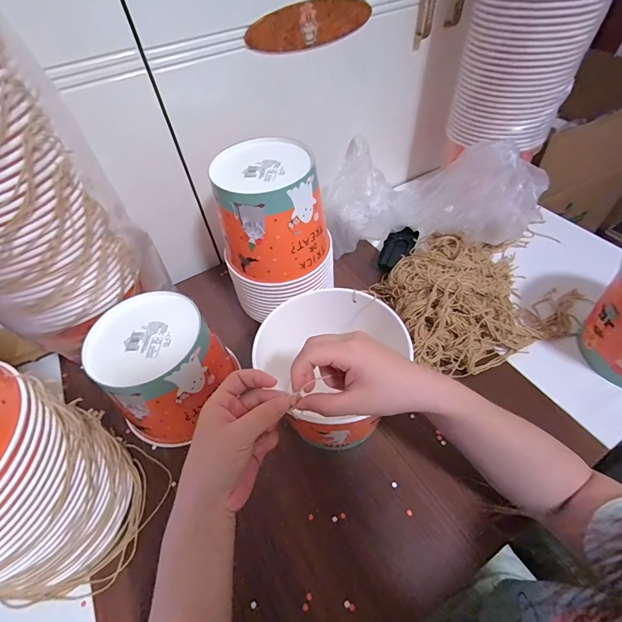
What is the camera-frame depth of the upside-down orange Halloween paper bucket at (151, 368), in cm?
43.0
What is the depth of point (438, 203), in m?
0.50
